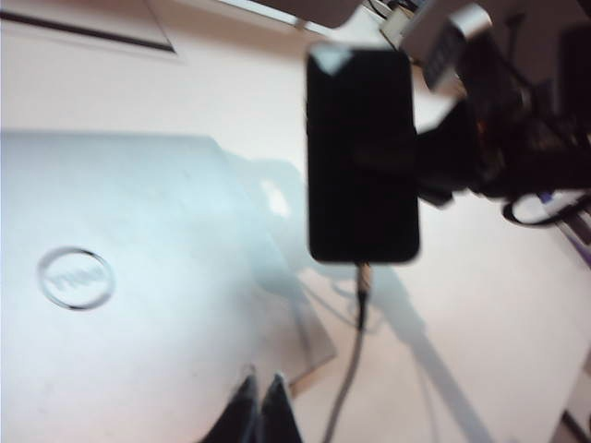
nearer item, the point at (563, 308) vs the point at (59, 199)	The point at (59, 199)
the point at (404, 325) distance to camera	43.6 centimeters
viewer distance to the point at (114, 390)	22.9 centimeters
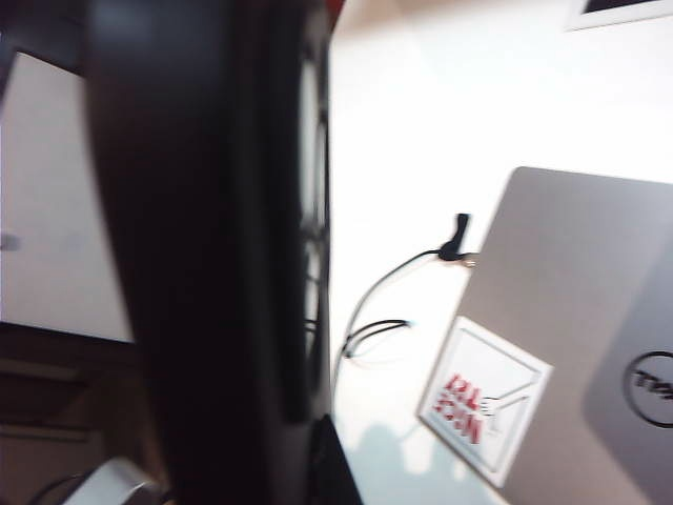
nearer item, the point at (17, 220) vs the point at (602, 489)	The point at (602, 489)
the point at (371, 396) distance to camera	48.9 centimeters
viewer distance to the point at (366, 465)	46.6 centimeters
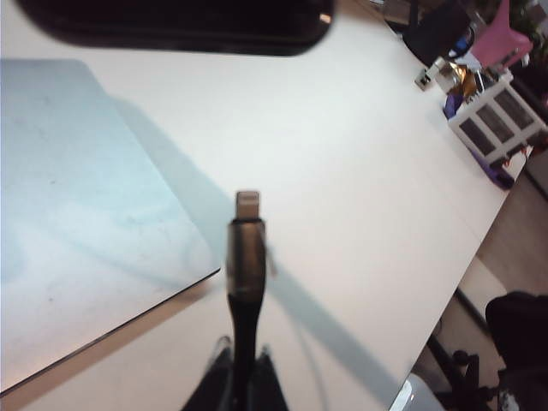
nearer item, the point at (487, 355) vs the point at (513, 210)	The point at (487, 355)
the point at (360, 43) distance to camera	95.4 centimeters
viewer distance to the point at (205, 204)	37.2 centimeters
